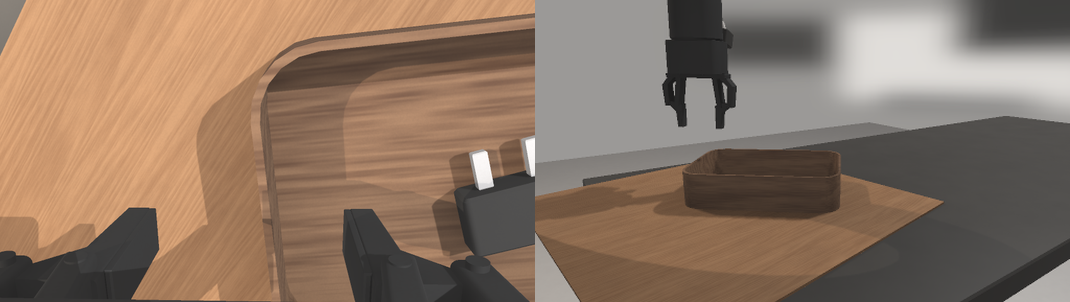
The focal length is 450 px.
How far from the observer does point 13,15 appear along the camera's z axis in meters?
0.205

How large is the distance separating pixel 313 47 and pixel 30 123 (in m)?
0.144

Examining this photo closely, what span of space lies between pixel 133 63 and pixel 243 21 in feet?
0.176

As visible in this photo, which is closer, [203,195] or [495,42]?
[495,42]

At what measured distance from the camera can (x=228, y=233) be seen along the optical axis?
225mm

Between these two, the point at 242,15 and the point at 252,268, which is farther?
the point at 252,268

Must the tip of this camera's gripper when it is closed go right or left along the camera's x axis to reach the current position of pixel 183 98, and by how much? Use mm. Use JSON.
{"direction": "left", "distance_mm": 33}

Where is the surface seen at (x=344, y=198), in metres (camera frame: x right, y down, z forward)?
(0.036, 0.023, 0.213)

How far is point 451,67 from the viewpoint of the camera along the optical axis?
0.637 ft

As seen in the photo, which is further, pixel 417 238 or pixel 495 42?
pixel 417 238

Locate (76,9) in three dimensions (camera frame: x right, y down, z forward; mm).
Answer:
(-84, -63, 200)

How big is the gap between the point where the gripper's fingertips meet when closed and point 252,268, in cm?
11.0

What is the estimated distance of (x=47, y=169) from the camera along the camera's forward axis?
0.725ft

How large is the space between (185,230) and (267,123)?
7.3cm

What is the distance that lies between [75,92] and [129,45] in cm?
3.5

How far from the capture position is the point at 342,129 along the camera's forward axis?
0.204 meters

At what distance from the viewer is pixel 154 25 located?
199mm

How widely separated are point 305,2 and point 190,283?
5.85 inches

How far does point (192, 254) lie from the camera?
229mm

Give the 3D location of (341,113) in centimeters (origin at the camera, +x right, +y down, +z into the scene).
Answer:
(3.3, -1.7, 20.2)

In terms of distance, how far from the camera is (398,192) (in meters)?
0.211

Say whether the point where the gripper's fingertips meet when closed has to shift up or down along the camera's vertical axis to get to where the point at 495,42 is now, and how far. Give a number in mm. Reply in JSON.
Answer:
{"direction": "up", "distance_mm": 68}

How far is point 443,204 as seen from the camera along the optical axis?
0.211 meters

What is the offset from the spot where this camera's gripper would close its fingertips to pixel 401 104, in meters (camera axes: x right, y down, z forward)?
(0.064, -0.043, 0.074)

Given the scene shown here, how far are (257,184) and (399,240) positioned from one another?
73 millimetres
